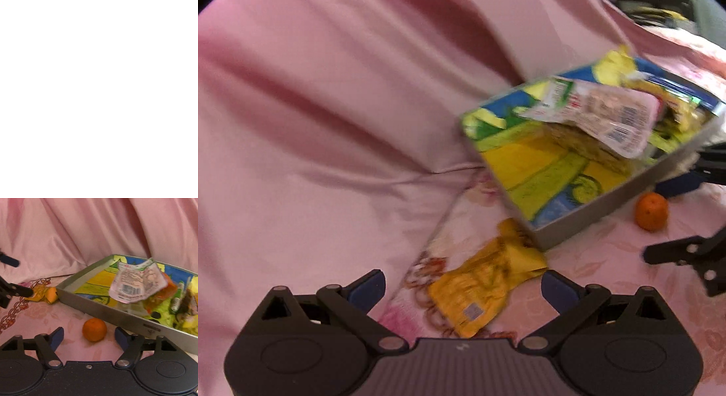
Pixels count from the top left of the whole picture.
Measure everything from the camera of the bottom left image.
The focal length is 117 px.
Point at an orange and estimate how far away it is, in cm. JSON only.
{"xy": [94, 329], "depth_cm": 14.8}
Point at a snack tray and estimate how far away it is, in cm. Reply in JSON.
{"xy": [120, 318], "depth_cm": 15.1}
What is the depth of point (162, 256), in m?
0.281
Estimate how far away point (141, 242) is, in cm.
31.1
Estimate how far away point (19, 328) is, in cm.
18.1
